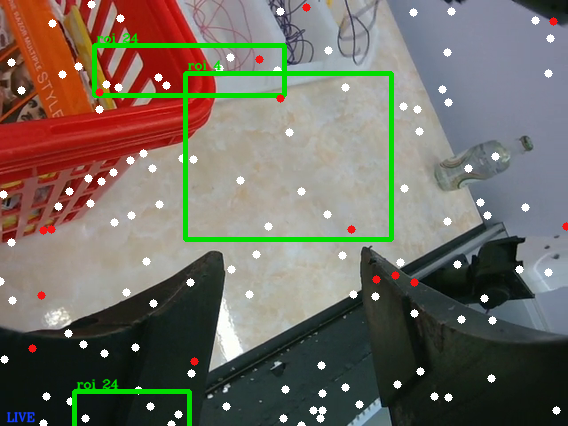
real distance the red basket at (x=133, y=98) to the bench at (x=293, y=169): 31.4 cm.
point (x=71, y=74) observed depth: 20.7 cm.
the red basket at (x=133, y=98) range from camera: 19.9 cm.
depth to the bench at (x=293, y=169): 49.7 cm.
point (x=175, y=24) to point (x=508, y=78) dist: 77.8 cm.
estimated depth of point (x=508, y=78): 71.4 cm.
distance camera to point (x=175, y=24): 16.1 cm.
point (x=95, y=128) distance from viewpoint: 12.8 cm.
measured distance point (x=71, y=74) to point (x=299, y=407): 38.3 cm.
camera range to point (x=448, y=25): 77.8 cm.
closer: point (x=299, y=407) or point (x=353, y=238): Point (x=299, y=407).
